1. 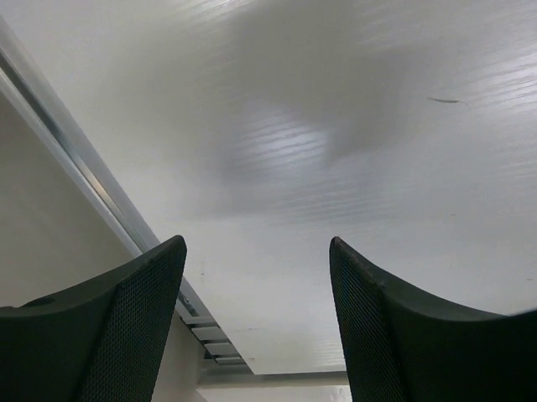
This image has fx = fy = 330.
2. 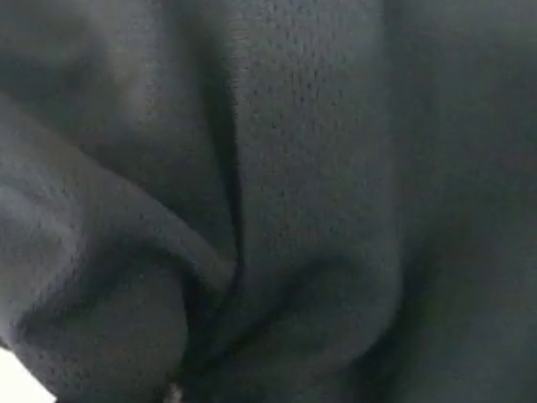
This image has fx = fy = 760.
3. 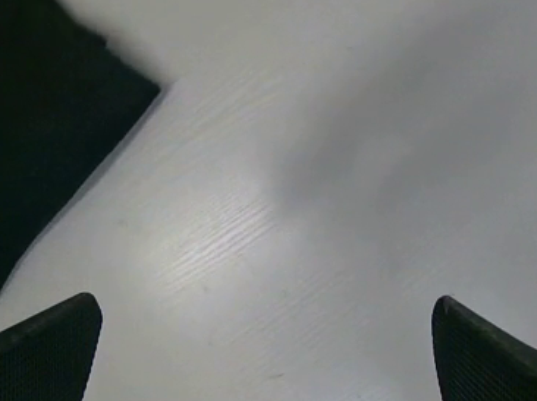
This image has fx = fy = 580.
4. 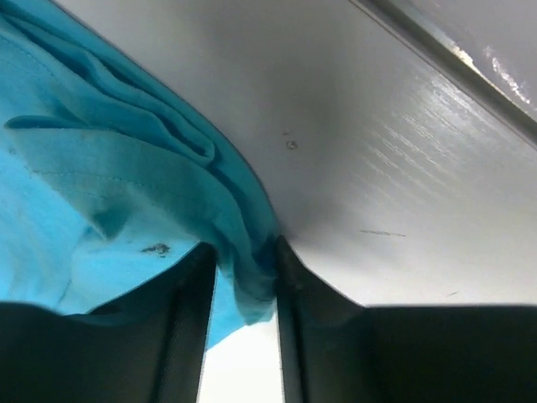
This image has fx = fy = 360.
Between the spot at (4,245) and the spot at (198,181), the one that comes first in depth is the spot at (198,181).
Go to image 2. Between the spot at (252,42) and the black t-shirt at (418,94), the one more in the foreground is the spot at (252,42).
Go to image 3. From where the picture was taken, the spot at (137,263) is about 454 mm away.
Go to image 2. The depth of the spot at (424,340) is 154 mm.
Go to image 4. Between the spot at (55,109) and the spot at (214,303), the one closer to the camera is the spot at (55,109).
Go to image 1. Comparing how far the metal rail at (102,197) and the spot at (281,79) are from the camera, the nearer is the spot at (281,79).
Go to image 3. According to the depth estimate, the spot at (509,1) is 407 mm from the camera.
